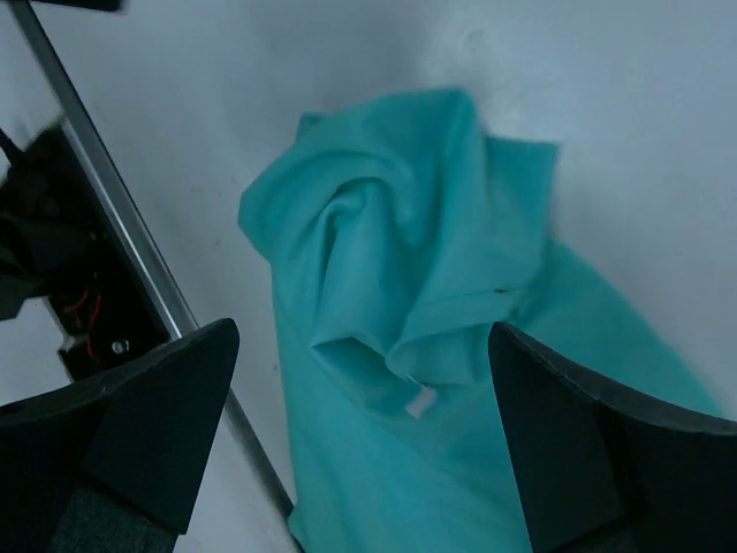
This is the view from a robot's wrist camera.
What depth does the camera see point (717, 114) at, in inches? ~9in.
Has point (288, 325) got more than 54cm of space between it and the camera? No.
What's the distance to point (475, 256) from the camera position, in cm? ~21cm.
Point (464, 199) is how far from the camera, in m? ~0.22m.
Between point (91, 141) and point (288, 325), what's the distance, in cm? ~23cm.
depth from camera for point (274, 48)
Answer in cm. ~30cm.
